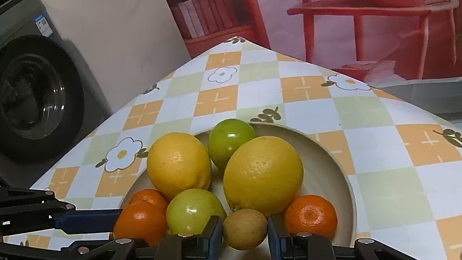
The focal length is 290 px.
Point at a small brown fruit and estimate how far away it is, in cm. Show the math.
Position in the image: (246, 225)
Edges: (245, 209), (245, 250)
Size in pixels = 250 - 209 = 41 px
True size ≈ 2.2 cm
Distance from the camera = focal length · true size / size in pixels = 290 · 2.2 / 41 = 15.6 cm
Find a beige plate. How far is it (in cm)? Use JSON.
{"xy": [326, 181], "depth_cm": 21.4}
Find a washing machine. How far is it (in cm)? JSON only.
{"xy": [25, 101], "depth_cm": 93.1}
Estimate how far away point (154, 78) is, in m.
1.136
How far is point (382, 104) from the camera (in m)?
0.285
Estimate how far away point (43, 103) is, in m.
0.966
